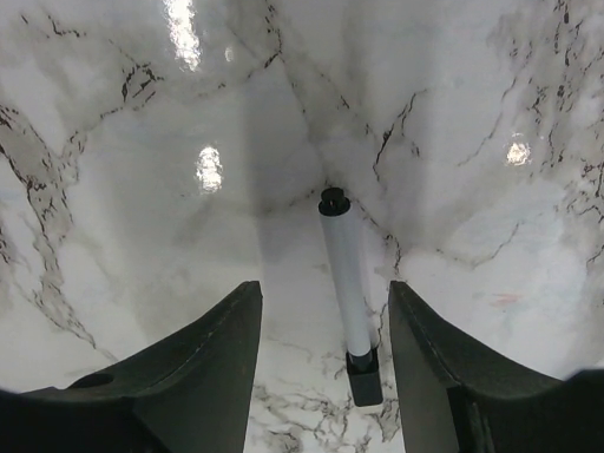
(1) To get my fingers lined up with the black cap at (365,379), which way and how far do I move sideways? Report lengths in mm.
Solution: Close to 15 millimetres to the right.
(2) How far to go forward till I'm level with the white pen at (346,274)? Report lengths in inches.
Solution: Roughly 0.4 inches ahead of the tips.
